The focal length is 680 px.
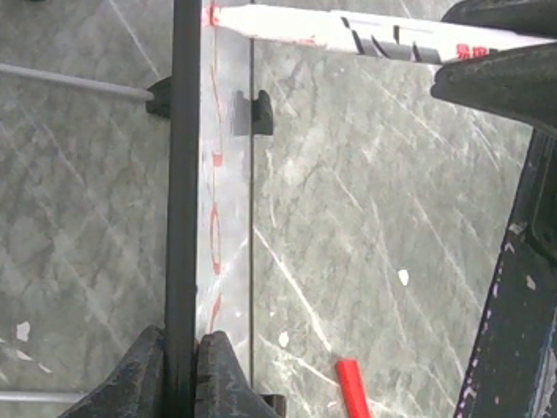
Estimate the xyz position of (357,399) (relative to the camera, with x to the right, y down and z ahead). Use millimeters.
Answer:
(43, 107, 377)

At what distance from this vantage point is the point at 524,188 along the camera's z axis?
21.30 inches

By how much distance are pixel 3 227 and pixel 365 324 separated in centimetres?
21.5

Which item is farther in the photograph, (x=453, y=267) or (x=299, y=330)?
(x=453, y=267)

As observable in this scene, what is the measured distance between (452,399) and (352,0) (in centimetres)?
27.5

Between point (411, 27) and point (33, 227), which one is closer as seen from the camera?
point (411, 27)

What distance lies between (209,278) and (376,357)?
10.97 inches

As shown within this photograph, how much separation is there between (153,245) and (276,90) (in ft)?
0.45

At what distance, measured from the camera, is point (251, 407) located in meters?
0.10

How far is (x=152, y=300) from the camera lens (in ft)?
1.07

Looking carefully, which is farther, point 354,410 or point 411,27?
point 354,410

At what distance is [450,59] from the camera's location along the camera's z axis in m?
0.18

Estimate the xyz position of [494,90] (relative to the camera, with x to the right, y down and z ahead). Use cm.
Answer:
(5.4, -2.9, 17.9)

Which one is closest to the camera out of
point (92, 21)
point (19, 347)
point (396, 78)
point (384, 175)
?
point (19, 347)

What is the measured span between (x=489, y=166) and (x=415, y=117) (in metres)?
0.08

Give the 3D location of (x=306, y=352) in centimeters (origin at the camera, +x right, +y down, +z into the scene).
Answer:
(1.5, 8.0, 37.5)

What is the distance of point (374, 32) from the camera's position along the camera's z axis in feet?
0.57

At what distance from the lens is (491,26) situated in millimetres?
180

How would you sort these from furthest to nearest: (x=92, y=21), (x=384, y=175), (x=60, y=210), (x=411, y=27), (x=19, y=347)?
(x=384, y=175) → (x=92, y=21) → (x=60, y=210) → (x=19, y=347) → (x=411, y=27)

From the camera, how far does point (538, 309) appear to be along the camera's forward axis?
50.7 centimetres

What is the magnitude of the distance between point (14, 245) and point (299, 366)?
0.539 ft

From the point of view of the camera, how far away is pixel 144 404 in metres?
0.10

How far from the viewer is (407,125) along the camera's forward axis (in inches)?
19.02
